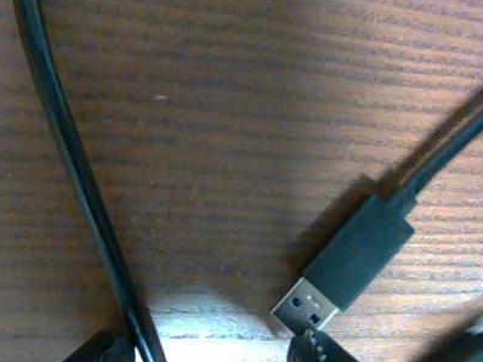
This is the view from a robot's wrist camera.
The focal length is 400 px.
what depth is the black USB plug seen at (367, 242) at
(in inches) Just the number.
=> 3.9
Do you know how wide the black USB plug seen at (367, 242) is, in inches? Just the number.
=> 0.6
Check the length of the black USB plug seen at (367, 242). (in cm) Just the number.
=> 4.7
